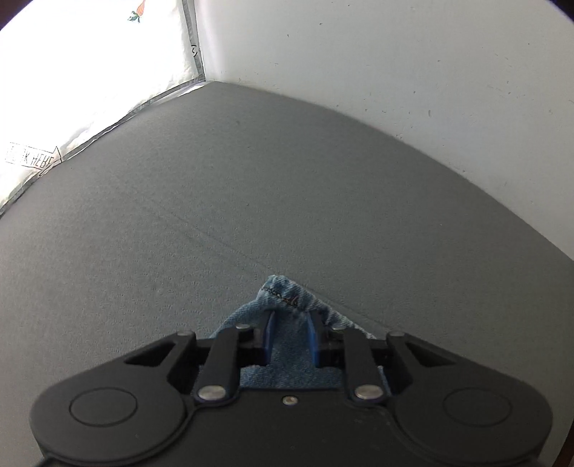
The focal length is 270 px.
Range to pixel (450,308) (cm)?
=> 18.5 cm
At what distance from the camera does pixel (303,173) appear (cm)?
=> 28.1 cm
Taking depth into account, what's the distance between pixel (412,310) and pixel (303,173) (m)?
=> 0.178 m
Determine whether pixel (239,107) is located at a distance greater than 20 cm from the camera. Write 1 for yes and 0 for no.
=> 1
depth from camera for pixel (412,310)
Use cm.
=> 18.9 cm
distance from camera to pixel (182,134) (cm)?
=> 34.1 cm
